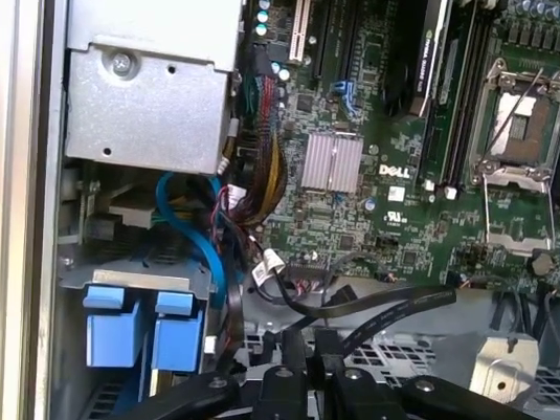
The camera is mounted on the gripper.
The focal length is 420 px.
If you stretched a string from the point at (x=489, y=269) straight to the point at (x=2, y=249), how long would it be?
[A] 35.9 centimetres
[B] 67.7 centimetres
[A] 35.9 centimetres
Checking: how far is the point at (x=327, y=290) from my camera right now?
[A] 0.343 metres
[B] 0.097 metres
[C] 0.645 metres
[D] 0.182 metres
[A] 0.343 metres
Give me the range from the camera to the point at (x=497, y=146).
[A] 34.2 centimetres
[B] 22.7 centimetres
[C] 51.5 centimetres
[A] 34.2 centimetres
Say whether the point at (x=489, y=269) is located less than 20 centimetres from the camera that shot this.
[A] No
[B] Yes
[A] No
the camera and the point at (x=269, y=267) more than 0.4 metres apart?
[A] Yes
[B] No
[B] No
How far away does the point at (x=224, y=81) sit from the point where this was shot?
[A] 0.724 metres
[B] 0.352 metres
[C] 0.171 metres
[C] 0.171 metres
